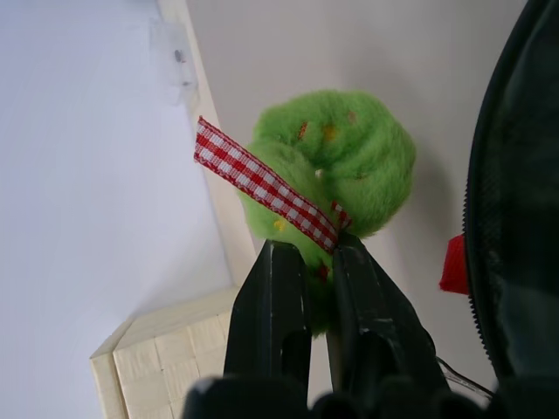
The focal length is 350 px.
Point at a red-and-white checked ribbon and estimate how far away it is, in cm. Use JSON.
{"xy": [263, 185], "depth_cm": 7.6}
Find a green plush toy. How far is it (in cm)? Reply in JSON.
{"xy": [336, 170], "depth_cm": 9.5}
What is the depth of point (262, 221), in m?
0.09
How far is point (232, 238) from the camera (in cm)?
54.7
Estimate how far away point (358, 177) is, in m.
0.10
